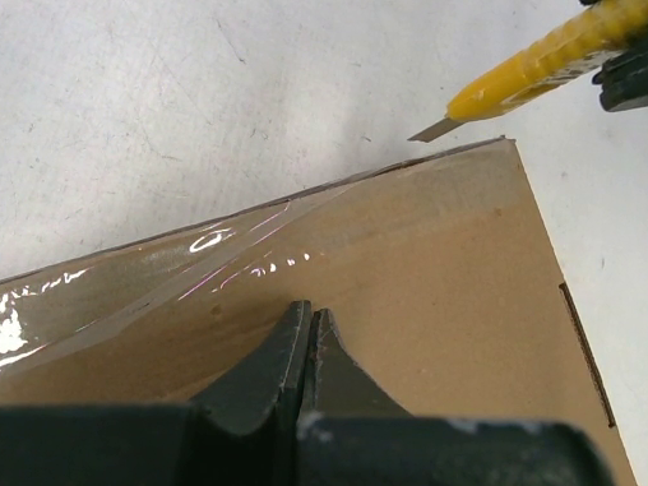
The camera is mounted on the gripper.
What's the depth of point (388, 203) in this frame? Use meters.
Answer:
Looks like 0.179 meters.
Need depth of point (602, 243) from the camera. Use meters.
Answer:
About 0.298 meters from the camera.
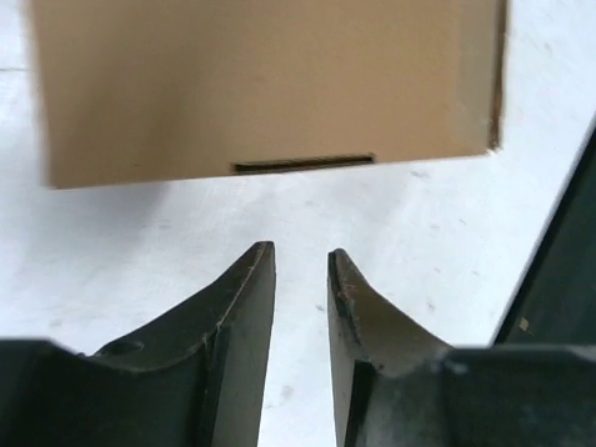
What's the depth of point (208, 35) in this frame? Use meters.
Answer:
Looks like 0.163 meters.
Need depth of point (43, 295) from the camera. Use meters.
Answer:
About 0.223 meters from the camera.
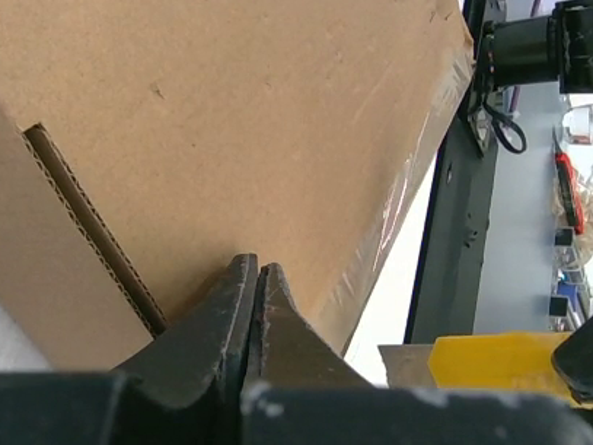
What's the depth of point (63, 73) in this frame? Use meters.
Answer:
Looks like 0.114 meters.
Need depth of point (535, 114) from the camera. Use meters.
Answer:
About 0.790 meters from the camera.
